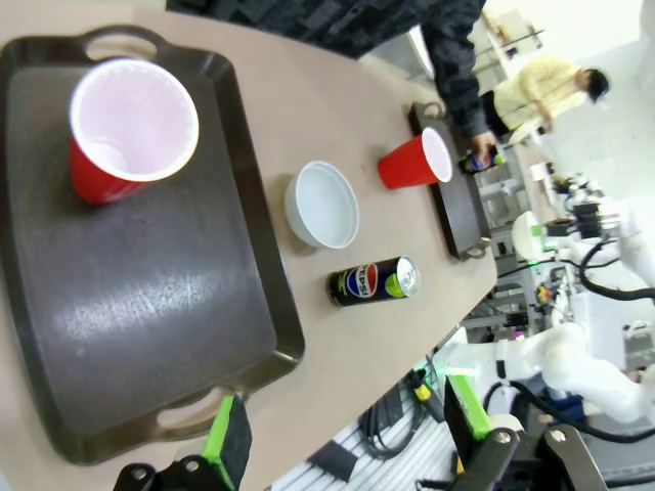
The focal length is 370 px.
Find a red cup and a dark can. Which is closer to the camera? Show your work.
Red cup: pixel (420, 163), depth ≈ 58.6 cm
Dark can: pixel (392, 278), depth ≈ 42.9 cm
Compare the depths: 42.9 < 58.6
Closer: dark can
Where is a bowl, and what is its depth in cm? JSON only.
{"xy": [321, 209], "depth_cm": 50.6}
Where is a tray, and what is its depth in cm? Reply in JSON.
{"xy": [150, 299], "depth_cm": 32.8}
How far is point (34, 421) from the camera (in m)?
0.217
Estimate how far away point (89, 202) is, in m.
0.291
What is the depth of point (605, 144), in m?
2.760
